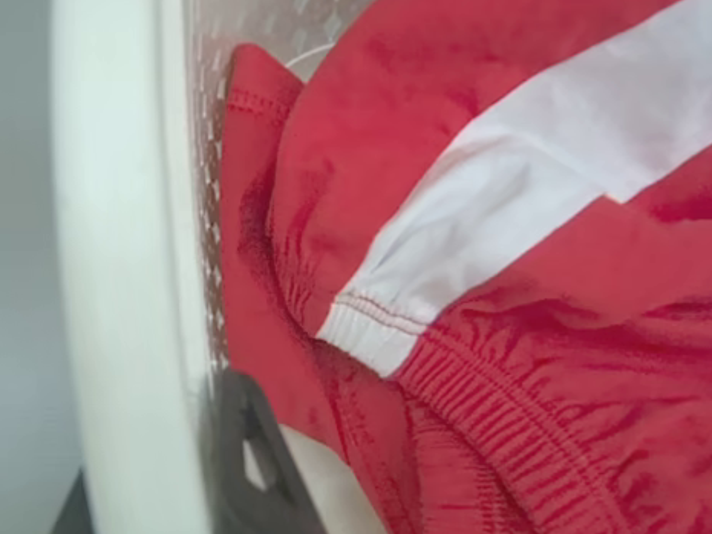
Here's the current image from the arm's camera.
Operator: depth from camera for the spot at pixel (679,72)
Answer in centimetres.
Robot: The distance between the lens and the spot at pixel (679,72) is 18.2 centimetres.
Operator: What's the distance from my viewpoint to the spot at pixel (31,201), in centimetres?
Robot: Measured from the camera, the spot at pixel (31,201) is 32.0 centimetres away.
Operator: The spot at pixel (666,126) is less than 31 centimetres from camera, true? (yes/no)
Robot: Yes.
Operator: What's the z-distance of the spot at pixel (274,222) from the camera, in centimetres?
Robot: Along the camera's viewing axis, the spot at pixel (274,222) is 16.7 centimetres out.
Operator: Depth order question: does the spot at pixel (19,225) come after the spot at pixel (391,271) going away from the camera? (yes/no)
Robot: Yes.
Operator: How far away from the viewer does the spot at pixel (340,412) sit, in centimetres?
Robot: The z-distance from the camera to the spot at pixel (340,412) is 18.0 centimetres.
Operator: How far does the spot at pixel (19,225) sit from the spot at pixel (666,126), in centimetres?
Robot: The distance separating the spot at pixel (666,126) and the spot at pixel (19,225) is roughly 25.0 centimetres.
